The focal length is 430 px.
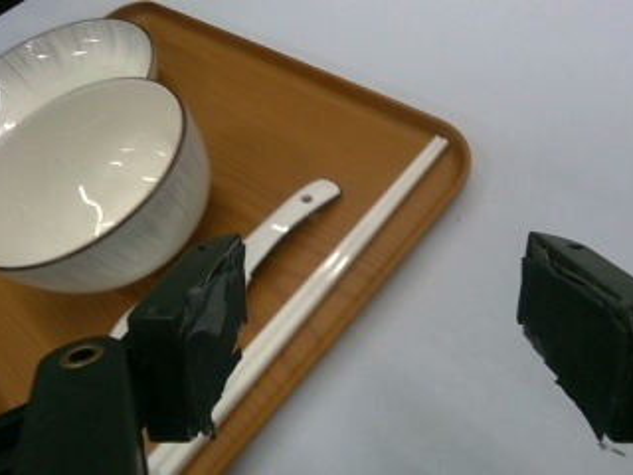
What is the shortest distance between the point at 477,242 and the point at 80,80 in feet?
1.062

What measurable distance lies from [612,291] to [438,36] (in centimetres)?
27.3

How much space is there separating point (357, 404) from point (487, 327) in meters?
0.065

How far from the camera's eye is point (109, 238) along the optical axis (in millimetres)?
180

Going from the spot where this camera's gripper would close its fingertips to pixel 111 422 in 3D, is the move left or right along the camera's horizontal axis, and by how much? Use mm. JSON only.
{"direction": "left", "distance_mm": 43}

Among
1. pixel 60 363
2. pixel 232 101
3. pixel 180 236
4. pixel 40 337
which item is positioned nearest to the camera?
pixel 60 363

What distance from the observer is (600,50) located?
0.815 feet

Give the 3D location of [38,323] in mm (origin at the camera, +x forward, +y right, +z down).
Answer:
(249, -154, 48)

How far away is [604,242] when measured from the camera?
189 mm

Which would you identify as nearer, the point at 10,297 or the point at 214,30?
the point at 10,297

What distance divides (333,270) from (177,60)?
0.806 feet

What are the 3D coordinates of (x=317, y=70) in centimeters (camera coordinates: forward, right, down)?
(28.9, 0.1, -11.3)

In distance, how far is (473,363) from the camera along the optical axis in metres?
0.176

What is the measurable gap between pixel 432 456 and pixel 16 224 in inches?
8.73

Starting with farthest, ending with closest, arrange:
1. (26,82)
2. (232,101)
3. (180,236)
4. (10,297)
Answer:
(26,82) → (232,101) → (10,297) → (180,236)

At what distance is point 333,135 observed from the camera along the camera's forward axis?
26.4 cm

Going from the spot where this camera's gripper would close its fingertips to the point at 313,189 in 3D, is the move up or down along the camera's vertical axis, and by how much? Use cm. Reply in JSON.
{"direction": "up", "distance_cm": 3.3}

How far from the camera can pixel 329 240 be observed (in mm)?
224

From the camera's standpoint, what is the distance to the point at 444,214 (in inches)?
8.55

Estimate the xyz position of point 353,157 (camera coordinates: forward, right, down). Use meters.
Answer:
(0.250, 0.022, -0.047)

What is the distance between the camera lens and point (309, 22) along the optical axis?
1.121 ft

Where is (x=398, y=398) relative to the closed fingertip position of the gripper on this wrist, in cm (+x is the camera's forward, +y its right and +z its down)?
(6.7, 1.8, 6.1)

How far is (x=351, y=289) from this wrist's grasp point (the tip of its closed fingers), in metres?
0.097

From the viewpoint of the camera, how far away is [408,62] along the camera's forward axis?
28.8 centimetres

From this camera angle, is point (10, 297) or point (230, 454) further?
point (10, 297)

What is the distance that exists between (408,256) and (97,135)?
0.598 feet
